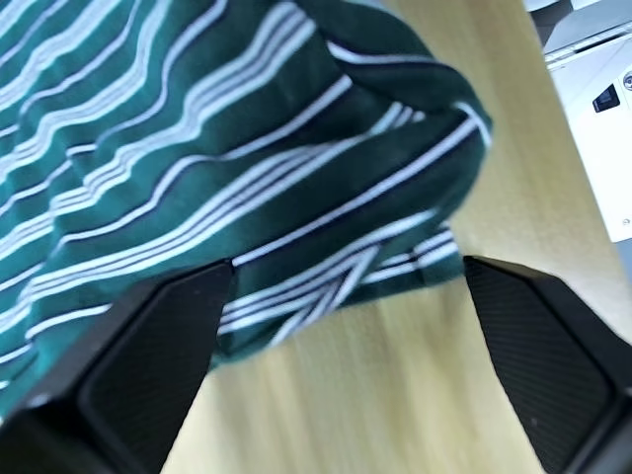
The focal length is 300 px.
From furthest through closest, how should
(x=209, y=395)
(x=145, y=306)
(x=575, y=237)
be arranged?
(x=209, y=395), (x=575, y=237), (x=145, y=306)

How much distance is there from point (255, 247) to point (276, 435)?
7.9 centimetres

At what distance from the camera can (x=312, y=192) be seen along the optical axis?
102 mm

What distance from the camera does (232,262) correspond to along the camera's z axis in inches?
4.26

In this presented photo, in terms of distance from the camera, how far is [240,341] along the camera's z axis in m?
0.118

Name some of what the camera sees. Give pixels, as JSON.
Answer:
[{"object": "shirt", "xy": [256, 167]}]

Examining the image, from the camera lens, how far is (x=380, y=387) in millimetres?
112

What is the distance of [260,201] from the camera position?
0.347 ft

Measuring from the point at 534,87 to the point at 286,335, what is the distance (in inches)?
4.74

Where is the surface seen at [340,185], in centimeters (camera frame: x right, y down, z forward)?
(0.5, -2.3, 9.9)

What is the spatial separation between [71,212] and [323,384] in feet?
0.451

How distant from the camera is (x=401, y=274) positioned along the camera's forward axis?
0.105m

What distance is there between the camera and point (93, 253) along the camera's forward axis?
0.134 metres

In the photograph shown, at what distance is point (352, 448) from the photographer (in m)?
0.116

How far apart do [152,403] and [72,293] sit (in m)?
0.104

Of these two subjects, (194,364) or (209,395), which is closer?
(194,364)

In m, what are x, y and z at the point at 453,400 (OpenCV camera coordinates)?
(0.046, 0.052, 0.106)
